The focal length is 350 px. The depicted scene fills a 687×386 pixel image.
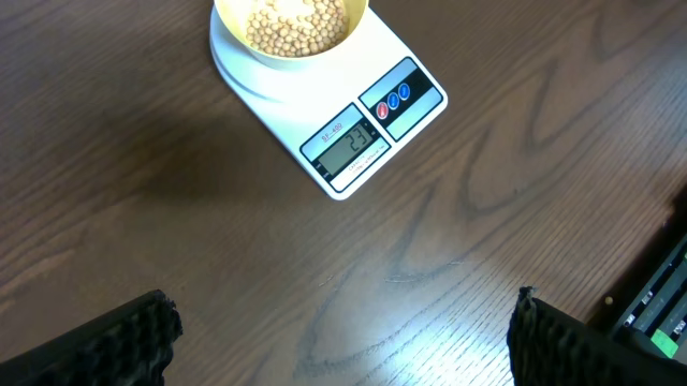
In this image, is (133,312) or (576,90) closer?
(133,312)

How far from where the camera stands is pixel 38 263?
29.8 cm

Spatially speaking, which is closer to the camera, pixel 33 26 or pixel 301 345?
pixel 301 345

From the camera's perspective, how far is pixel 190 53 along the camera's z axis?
339 millimetres

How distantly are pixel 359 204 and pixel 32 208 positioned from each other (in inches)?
11.44

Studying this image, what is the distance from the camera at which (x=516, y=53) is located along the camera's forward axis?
37.2cm

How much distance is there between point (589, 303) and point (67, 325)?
47.8 cm

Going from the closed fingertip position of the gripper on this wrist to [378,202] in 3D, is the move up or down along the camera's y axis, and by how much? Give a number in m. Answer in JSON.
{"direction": "up", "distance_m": 0.025}

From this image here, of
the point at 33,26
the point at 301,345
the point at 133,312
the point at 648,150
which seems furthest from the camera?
the point at 648,150

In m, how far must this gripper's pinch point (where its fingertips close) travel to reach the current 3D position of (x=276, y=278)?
0.232

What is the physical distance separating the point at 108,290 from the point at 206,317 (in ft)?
0.288

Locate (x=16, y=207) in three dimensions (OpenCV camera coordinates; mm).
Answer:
(-290, 13, 304)

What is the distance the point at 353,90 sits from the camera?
32.4 centimetres

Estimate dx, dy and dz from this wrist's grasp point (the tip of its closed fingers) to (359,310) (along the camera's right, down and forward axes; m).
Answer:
(0.013, 0.073, 0.222)

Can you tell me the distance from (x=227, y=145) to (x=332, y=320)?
18.9 cm

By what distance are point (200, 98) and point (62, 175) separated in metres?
0.140

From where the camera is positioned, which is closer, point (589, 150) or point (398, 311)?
point (398, 311)

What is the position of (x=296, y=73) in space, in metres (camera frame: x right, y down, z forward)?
(-0.042, -0.103, 0.301)

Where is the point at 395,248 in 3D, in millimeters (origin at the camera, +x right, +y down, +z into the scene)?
(47, 52, 328)

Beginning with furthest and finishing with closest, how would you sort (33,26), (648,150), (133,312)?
(648,150) → (33,26) → (133,312)

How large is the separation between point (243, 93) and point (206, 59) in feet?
0.219

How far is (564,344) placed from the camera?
0.075 meters

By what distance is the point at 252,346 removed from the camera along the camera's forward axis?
30.4 cm

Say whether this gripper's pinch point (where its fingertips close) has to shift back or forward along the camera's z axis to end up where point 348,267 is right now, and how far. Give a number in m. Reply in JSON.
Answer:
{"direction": "forward", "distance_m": 0.227}

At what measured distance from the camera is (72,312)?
0.295 meters

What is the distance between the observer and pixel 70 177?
31.1 cm

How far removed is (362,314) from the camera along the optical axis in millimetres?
317
